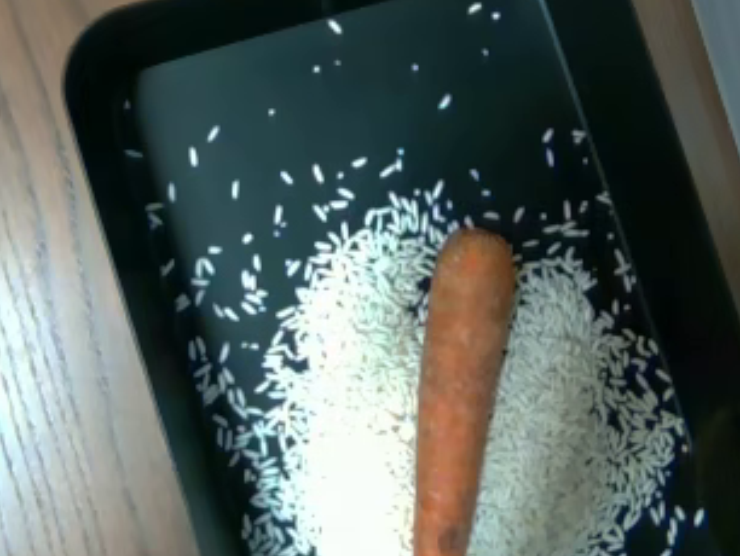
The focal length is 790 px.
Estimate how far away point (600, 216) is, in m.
0.29
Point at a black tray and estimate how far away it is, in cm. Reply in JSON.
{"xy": [221, 51], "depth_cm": 28.1}
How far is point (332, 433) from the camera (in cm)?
27.3
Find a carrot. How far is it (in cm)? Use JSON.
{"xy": [475, 269], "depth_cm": 25.9}
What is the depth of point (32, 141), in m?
0.27
